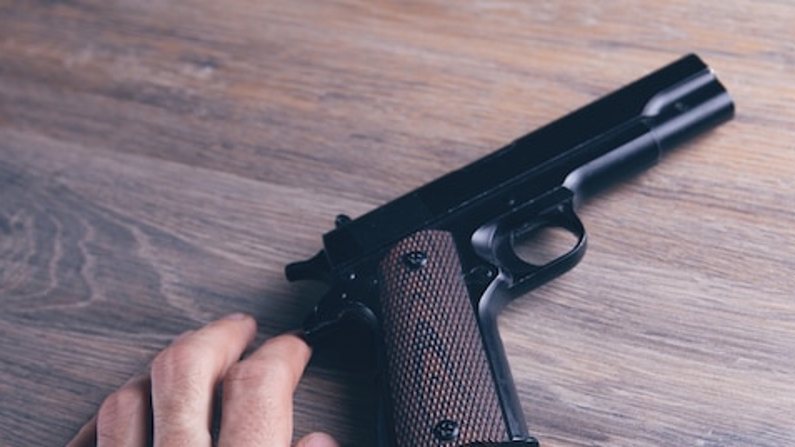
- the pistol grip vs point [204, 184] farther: point [204, 184]
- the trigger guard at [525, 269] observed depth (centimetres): 59.2
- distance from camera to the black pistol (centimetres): 58.4
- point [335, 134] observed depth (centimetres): 66.6
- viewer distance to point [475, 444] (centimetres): 53.5
